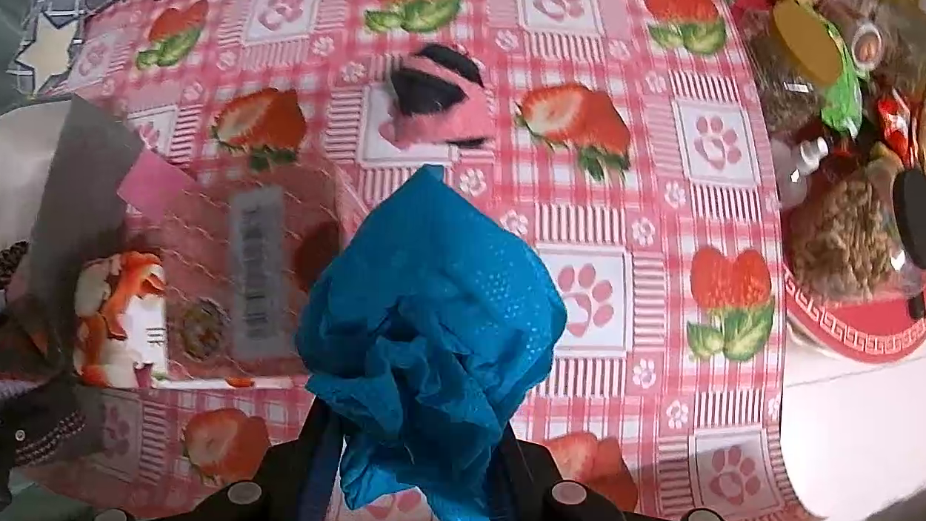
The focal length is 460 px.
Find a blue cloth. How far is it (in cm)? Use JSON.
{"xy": [430, 329], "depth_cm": 10.0}
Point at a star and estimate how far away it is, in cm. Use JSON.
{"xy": [47, 54], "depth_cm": 37.0}
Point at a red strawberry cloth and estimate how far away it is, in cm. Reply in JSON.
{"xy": [627, 155], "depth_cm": 29.4}
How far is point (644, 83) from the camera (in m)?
0.30
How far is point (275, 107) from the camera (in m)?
0.33
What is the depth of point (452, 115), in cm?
27.3
